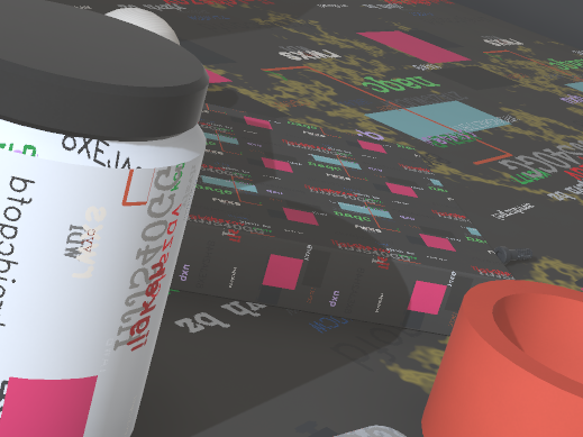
Depth estimate for the jar located at column 19, row 236, please. Round it. Answer: That's 12 in.
What is the depth value of pixel column 498, row 131? Round it. Answer: Its depth is about 35 in.
Camera-to-pixel column 338, row 117 range? Round it. Answer: Somewhere near 32 in.
8 in — is pixel column 116, row 154 closer than that to the camera? Answer: no
how far is it the jar located at column 19, row 236 to pixel column 348, row 420
Round it. Answer: Looks like 6 in.
In this photo, does pixel column 98, row 192 lie less than 9 in from the point the shot was taken from? Answer: no
How far back from the lens is pixel column 267, row 57? Round it. Answer: Estimated at 36 in.
I need the depth offset of pixel column 238, row 172 relative to pixel column 348, row 420, please. Round it. Answer: Roughly 5 in.
